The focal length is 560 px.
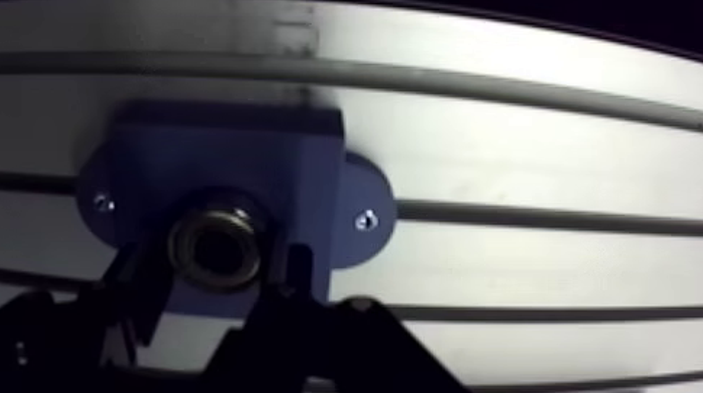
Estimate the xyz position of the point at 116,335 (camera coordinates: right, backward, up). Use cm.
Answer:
(-5.5, -12.0, -3.3)

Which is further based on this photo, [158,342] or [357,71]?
[158,342]

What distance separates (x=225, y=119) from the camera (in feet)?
0.561

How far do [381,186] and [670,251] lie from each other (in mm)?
144

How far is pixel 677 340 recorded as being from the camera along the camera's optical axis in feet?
0.837

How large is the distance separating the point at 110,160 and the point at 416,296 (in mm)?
131

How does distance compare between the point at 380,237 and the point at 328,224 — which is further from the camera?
the point at 380,237

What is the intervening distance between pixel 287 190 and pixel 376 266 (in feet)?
0.201

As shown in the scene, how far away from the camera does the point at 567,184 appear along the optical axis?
206 mm

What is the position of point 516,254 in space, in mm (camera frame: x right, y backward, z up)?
(68, -221, -24)

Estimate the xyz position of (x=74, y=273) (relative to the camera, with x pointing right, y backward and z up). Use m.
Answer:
(-0.118, -0.215, -0.033)

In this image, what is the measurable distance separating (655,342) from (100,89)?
285mm

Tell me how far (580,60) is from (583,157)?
0.039 m

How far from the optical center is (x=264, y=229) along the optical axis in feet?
0.566

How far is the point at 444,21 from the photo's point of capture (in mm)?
176

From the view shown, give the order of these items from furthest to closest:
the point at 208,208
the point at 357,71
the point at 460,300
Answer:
the point at 460,300 → the point at 357,71 → the point at 208,208

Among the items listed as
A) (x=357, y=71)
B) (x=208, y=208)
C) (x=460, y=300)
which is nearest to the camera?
(x=208, y=208)

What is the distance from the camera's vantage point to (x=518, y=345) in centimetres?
24.6

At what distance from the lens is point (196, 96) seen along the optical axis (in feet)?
0.598

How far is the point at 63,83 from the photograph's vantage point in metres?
0.177

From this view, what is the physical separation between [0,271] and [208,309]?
115 millimetres

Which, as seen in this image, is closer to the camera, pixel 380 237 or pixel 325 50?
pixel 325 50

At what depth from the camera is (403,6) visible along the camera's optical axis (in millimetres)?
176
